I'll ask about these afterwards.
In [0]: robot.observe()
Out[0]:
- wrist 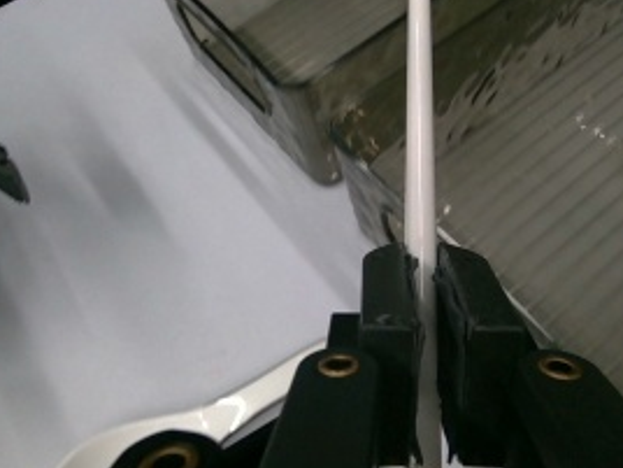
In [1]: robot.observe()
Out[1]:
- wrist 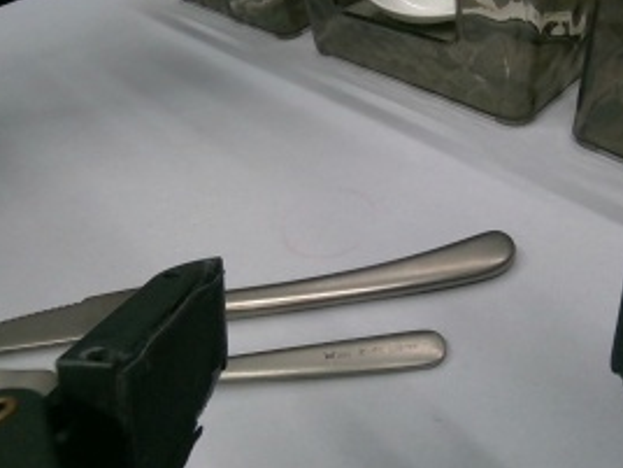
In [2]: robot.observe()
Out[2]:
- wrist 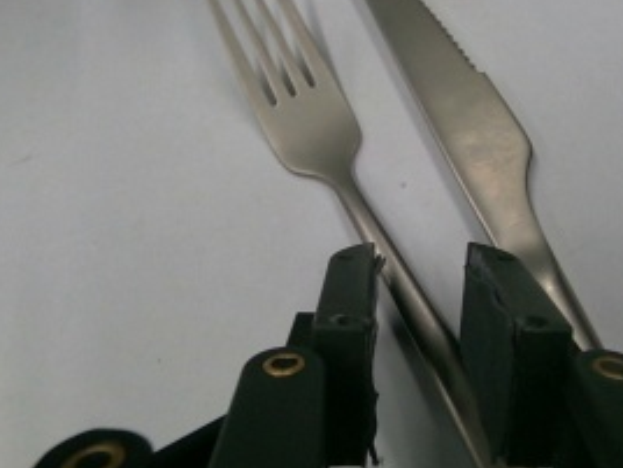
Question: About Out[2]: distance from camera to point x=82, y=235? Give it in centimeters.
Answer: 13.5 cm

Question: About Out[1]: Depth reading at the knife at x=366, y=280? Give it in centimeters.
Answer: 17.8 cm

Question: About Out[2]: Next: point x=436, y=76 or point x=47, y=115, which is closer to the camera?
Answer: point x=436, y=76

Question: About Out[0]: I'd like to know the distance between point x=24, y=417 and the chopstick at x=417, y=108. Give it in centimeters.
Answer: 23.6 cm

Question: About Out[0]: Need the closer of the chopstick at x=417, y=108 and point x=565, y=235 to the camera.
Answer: the chopstick at x=417, y=108

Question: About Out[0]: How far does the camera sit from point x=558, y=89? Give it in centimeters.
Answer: 27.1 cm

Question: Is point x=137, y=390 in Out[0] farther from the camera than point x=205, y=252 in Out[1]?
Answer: yep

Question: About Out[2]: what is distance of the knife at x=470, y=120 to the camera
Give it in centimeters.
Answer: 11.5 cm

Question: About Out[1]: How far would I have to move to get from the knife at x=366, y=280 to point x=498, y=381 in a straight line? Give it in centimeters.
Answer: 5.7 cm

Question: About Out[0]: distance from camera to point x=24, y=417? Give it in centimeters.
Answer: 25.4 cm

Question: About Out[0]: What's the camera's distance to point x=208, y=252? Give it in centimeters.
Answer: 27.4 cm

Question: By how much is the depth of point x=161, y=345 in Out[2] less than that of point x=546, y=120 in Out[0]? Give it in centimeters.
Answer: 14.4 cm

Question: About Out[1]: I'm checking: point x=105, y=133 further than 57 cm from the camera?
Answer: nope

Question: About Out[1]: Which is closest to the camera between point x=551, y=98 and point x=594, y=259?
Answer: point x=594, y=259

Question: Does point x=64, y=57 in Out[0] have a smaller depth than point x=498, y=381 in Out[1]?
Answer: nope

